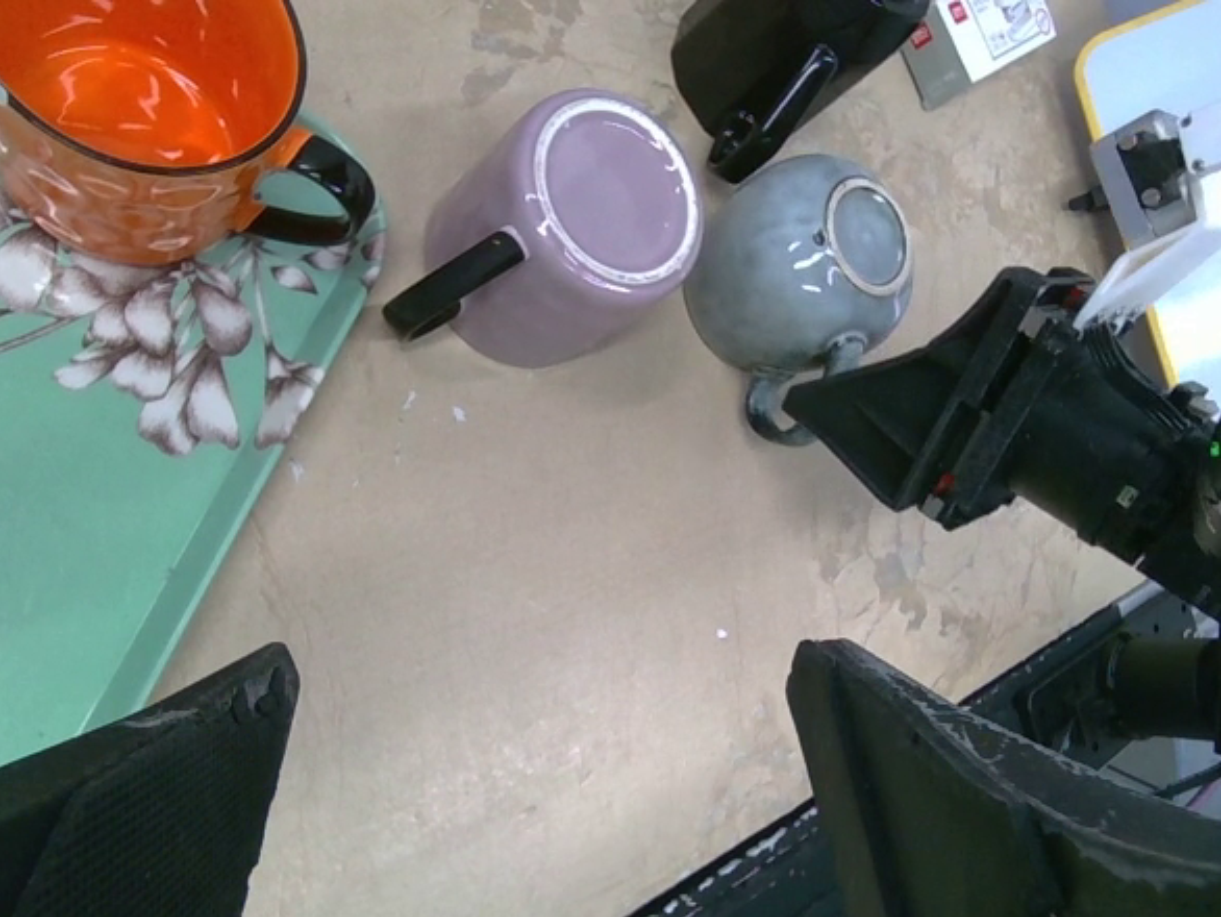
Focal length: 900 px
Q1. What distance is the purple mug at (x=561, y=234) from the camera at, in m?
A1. It's roughly 0.311 metres from the lens.

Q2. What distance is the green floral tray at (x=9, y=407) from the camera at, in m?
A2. It's roughly 0.290 metres from the lens.

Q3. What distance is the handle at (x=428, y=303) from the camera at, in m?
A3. It's roughly 0.323 metres from the lens.

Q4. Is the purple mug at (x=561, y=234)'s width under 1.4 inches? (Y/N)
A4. N

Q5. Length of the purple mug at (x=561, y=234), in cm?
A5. around 11.5 centimetres

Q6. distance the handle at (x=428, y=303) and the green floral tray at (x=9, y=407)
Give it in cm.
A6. About 14.1 centimetres apart.

